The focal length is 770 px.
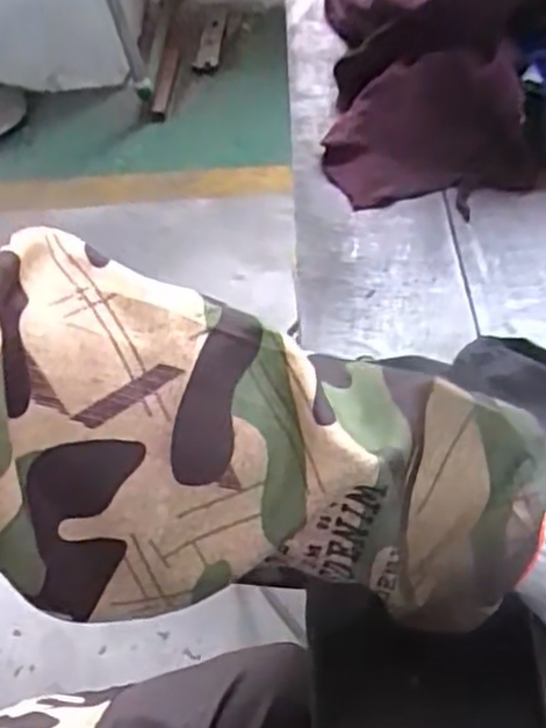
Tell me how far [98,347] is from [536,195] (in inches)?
16.32

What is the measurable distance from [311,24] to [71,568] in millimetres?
624

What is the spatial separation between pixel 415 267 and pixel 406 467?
276 mm

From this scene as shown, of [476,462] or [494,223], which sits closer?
[476,462]

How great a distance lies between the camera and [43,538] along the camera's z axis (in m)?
0.245

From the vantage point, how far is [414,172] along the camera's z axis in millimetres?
576

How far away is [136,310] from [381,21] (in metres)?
0.487

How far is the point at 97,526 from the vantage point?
242 mm

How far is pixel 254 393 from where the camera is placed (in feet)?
0.849

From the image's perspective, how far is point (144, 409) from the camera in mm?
236

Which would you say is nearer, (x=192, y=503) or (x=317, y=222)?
(x=192, y=503)

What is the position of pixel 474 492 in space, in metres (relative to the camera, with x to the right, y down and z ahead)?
(0.071, 0.045, 0.265)

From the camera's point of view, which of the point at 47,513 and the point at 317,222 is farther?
the point at 317,222

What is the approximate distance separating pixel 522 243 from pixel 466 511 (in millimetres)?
300

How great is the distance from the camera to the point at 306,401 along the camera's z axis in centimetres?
25.4

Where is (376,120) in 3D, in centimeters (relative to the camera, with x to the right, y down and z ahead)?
(7.9, -17.9, 59.8)

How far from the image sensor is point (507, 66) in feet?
1.857

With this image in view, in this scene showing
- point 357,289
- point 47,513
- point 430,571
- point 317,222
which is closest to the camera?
point 47,513

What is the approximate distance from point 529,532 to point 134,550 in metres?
0.133

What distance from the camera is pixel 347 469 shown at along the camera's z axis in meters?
0.239

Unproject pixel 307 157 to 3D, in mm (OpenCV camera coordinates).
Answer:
(28, -155, 614)

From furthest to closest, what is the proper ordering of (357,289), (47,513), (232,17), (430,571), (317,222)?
1. (232,17)
2. (317,222)
3. (357,289)
4. (430,571)
5. (47,513)

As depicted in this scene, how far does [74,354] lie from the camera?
23.3cm
